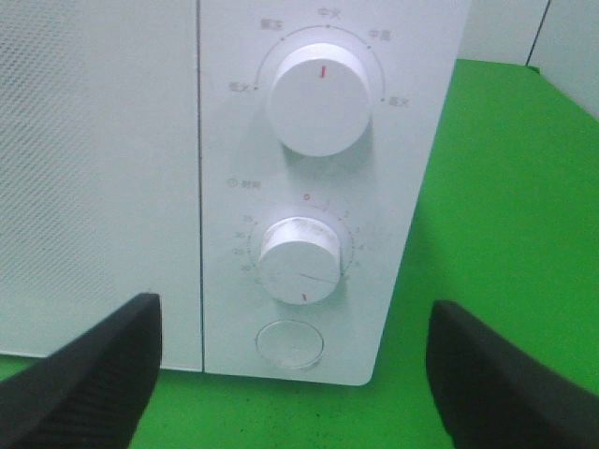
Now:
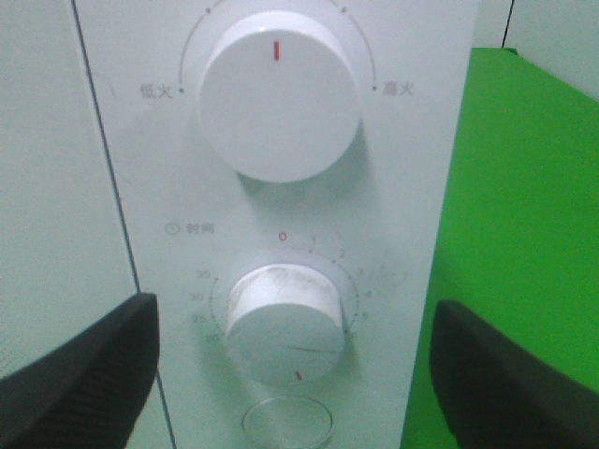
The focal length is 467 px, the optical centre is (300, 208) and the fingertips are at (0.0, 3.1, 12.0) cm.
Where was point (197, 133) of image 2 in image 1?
[262, 119]
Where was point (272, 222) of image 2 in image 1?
[301, 186]
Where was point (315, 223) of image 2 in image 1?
[331, 190]
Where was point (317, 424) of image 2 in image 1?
[312, 347]
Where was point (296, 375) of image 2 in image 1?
[302, 296]
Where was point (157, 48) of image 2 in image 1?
[245, 59]
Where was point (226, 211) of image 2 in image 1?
[271, 175]
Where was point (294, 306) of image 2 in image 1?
[309, 245]
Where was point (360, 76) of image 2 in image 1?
[374, 92]
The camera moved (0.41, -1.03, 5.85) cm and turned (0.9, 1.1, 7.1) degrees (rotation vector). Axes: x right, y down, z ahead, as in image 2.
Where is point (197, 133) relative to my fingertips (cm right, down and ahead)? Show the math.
Match in image 1: (262, 119)
Lens distortion: small
With the camera's turn undone = (262, 119) rotated by (-0.9, -1.1, -7.1) degrees = (243, 132)
Disparity in x = 243 - 197 = 46 px
Pixels from centre = 243 - 300 = -57 px
Depth = (focal length * move right - pixels from centre * move ahead) / disparity = (467 * 0.41 - (-57) * 5.85) / 46 = (191.47 - (-333.45)) / 46 = 524.92 / 46 = 11.4 cm
Right of the camera = (x - centre x) * depth / focal length = (197 - 300) * 11.4 / 467 = -2.5 cm
Down from the camera = (y - centre y) * depth / focal length = (133 - 208) * 11.4 / 467 = -1.8 cm
From the fingertips = (right, down, depth) - fingertips = (-2.5, -1.8, 11.4) - (0.0, 3.1, 12.0) = (-2.5, -4.9, -0.6) cm
If I closed now, would that point be between the fingertips? no
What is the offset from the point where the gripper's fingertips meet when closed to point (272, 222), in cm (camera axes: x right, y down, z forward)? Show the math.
Match in image 1: (301, 186)
Lens distortion: small
With the camera's turn undone = (301, 186) rotated by (-0.9, -1.1, -7.1) degrees = (290, 194)
Disparity in y = 194 - 222 = -28 px
Pixels from centre = 194 - 208 = -14 px
Depth = (focal length * move down - pixels from centre * move ahead) / disparity = (467 * (-1.03) - (-14) * 5.85) / (-28) = (-481.01 - (-81.9)) / (-28) = -399.11 / (-28) = 14.3 cm
Right of the camera = (x - centre x) * depth / focal length = (272 - 300) * 14.3 / 467 = -0.9 cm
Down from the camera = (y - centre y) * depth / focal length = (222 - 208) * 14.3 / 467 = 0.4 cm
From the fingertips = (right, down, depth) - fingertips = (-0.9, 0.4, 14.3) - (0.0, 3.1, 12.0) = (-0.9, -2.7, 2.3) cm
If I closed now, would that point be between the fingertips? no
